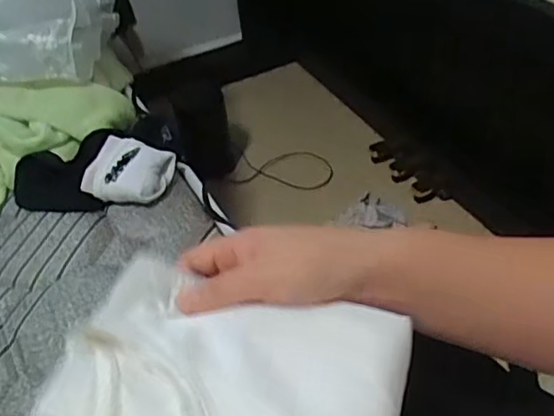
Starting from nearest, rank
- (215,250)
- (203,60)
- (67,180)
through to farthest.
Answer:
(215,250), (67,180), (203,60)

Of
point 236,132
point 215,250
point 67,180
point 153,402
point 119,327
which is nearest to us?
point 153,402

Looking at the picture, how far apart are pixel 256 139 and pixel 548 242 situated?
149.9 centimetres

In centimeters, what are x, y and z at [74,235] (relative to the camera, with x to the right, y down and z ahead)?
(-21.2, 2.9, 62.4)

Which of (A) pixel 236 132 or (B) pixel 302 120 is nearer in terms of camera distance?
(A) pixel 236 132

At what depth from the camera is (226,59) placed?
1769mm

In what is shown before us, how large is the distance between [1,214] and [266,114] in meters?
1.274

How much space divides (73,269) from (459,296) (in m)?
0.374

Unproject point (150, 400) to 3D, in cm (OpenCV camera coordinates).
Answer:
(-6.8, 10.3, 31.6)

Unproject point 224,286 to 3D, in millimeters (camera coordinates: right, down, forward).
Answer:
(-36, 54, 403)

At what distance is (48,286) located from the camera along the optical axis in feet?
1.875

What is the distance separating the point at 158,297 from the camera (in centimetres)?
41.2

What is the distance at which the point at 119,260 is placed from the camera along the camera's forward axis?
59.7cm

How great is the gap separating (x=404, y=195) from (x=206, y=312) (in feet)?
3.506

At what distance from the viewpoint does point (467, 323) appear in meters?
0.409

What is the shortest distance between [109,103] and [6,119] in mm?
122

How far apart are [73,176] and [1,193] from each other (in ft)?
0.299

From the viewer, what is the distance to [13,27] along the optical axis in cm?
71.4

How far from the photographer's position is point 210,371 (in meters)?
0.338

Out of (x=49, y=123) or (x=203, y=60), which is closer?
(x=49, y=123)

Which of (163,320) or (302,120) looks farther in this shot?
(302,120)

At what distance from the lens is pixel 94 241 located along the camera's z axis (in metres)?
0.615

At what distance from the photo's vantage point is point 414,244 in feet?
1.332
